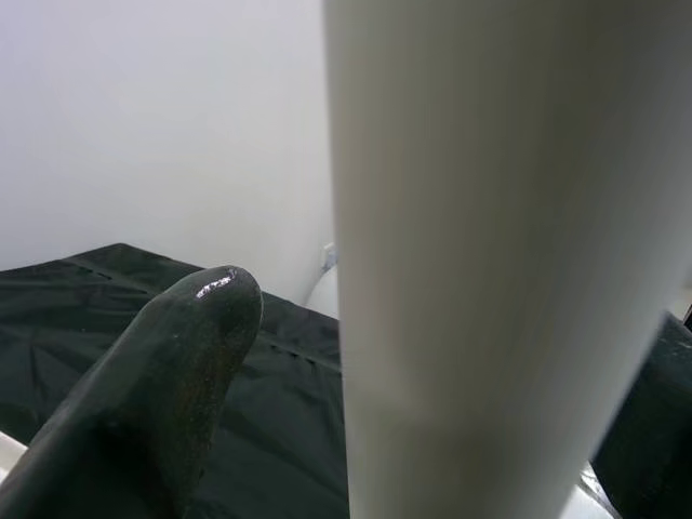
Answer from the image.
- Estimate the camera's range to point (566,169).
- 6.8 cm.
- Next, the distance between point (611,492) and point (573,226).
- 4.0 cm.
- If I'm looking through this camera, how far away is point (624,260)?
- 6.6 cm.
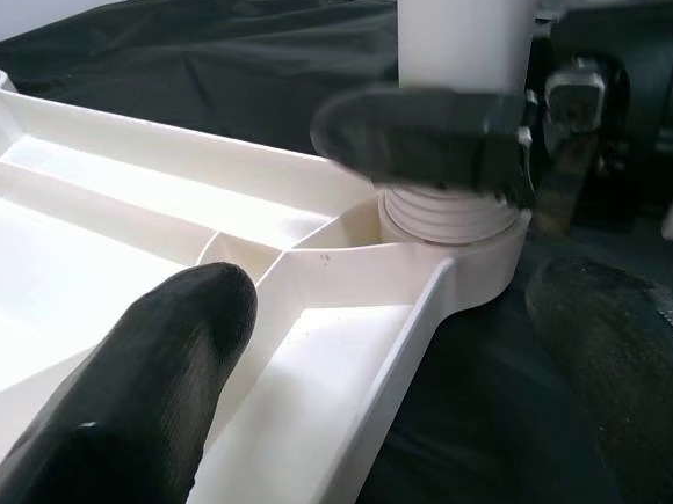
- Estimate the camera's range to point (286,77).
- 35.4 cm.
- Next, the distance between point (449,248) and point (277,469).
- 8.7 cm.
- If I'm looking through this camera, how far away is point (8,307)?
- 21.4 cm.
